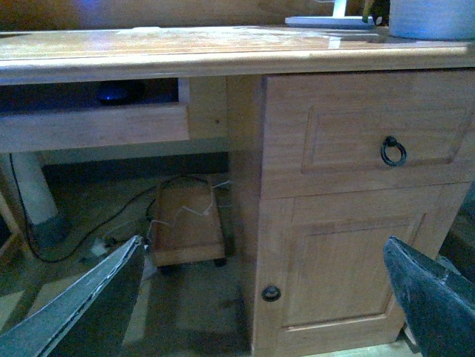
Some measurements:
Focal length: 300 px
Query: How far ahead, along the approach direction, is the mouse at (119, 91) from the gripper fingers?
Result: Still 307 millimeters.
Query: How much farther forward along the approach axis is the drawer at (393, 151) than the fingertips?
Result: 359 millimeters forward.
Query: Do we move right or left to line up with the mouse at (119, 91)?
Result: That's left.
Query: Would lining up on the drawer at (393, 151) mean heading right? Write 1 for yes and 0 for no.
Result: 1
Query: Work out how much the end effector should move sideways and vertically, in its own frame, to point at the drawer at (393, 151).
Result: You'd move 241 millimeters right and 124 millimeters down.
